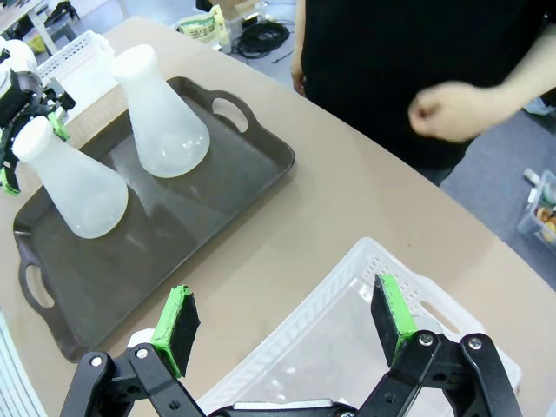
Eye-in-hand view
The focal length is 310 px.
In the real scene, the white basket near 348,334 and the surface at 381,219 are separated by fourteen centimetres, point to point.
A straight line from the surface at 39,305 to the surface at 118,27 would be seventy-two centimetres long.
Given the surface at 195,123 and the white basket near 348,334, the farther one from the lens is the surface at 195,123.
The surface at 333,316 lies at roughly thirty-two centimetres from the camera.
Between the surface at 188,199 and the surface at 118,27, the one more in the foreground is the surface at 188,199.
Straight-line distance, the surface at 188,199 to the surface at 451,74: thirty-eight centimetres.
